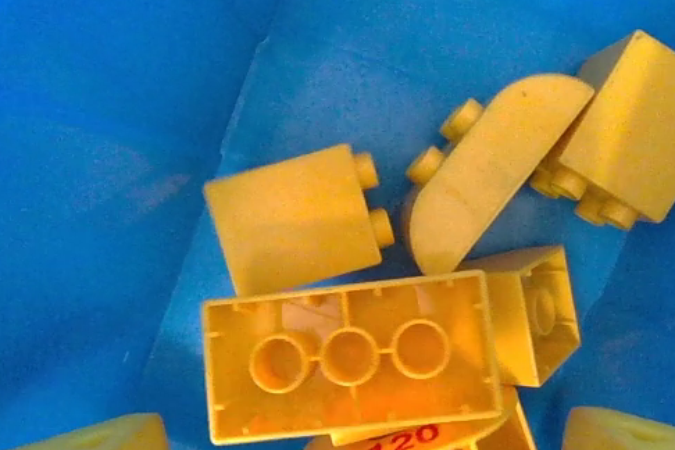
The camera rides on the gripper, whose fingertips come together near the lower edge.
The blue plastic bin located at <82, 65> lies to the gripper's left.
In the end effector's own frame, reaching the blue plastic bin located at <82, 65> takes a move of 1.7 inches to the left, 2.4 inches up and 0.6 inches forward.
